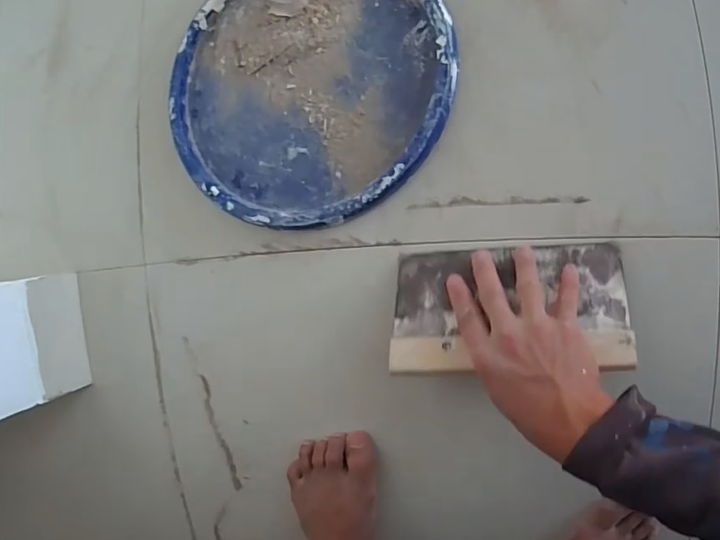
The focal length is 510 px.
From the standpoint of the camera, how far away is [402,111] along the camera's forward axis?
0.45 meters

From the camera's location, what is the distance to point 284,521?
0.54m

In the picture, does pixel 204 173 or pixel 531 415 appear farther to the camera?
pixel 204 173

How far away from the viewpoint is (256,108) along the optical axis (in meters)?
0.50

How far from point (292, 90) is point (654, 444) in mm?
438

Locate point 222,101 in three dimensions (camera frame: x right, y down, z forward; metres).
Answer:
(-0.147, -0.180, 0.511)

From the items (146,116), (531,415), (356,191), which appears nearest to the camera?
(531,415)

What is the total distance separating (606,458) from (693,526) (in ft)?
0.27

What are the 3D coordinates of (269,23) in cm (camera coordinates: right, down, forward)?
(-9.7, -25.4, 47.9)

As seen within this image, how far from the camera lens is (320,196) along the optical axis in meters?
0.48

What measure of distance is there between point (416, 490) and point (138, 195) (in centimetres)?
45.3

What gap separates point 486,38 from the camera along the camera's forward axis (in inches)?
16.67

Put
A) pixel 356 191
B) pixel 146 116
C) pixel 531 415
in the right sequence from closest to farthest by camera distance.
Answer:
pixel 531 415
pixel 356 191
pixel 146 116

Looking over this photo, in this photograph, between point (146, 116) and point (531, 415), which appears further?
point (146, 116)

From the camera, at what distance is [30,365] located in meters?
0.52

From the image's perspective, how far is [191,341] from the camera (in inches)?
21.71

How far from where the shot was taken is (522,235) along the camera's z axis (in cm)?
43.6

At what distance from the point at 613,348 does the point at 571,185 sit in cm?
14.8

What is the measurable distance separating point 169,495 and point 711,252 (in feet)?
2.24

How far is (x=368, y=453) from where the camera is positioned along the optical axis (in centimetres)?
48.3

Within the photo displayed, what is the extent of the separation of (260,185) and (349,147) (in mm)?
99

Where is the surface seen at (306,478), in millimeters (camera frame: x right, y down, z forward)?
(-60, 217, 504)
